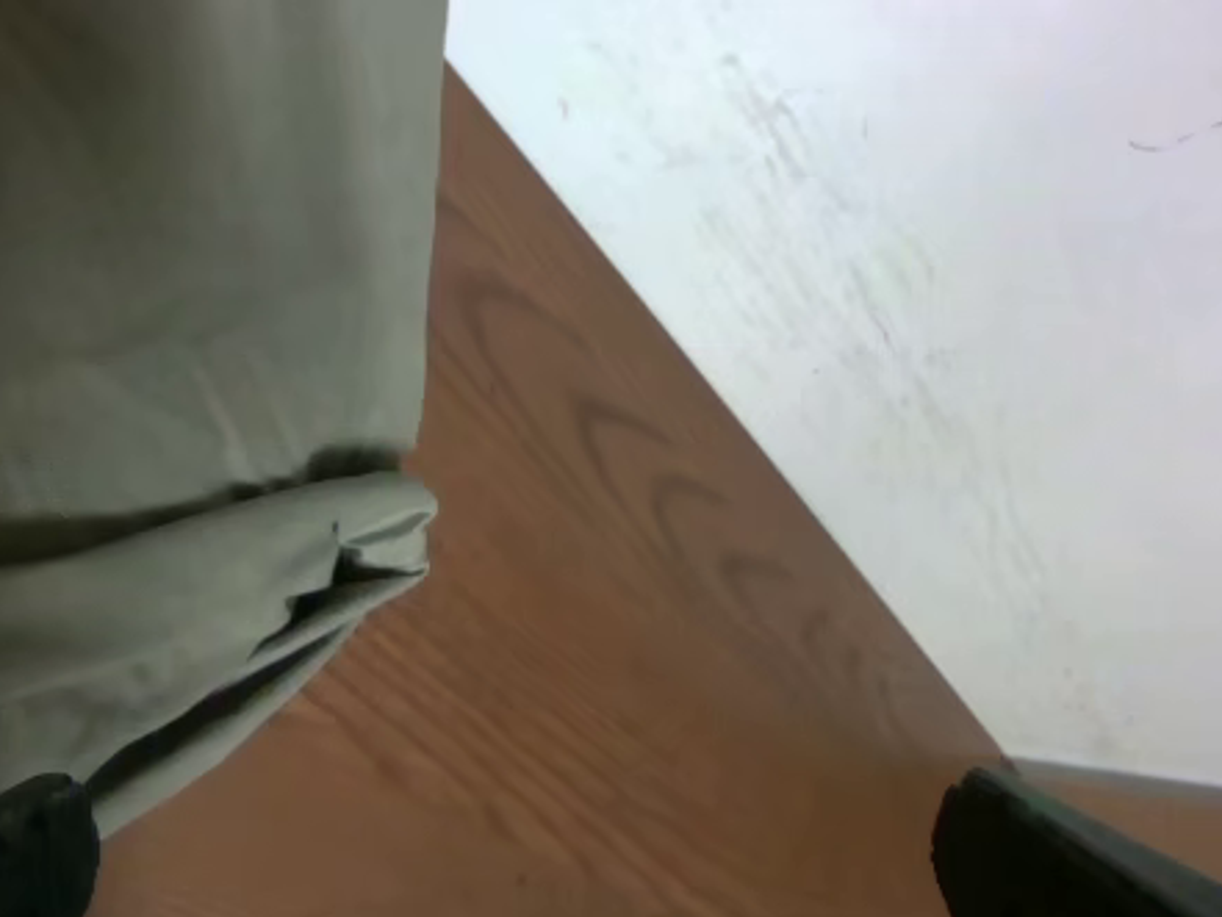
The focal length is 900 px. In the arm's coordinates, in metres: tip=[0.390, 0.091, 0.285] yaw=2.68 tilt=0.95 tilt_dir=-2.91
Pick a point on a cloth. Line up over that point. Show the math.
Cloth: at (29, 225)
Where the gripper would land: (28, 693)
Error right in the picture: about -0.004 m
Error up in the picture: about 0.106 m
Picture right, in the arm's axes = (cos(yaw), sin(yaw)) = (cos(2.68), sin(2.68)) = (-0.895, 0.445)
Picture up, in the arm's axes = (-sin(yaw), cos(yaw)) = (-0.445, -0.895)
Move = error right * picture right + error up * picture up = -0.004 * (-0.895, 0.445) + 0.106 * (-0.445, -0.895) = (-0.044, -0.097) m
Target = tip + move = (0.390, 0.091) + (-0.044, -0.097) = (0.346, -0.006) m
Length of the move = sqrt((-0.044)^2 + (-0.097)^2) = 0.107 m
Lined up to begin with (within 0.02 m)? 0.107 >= 0.02, so no
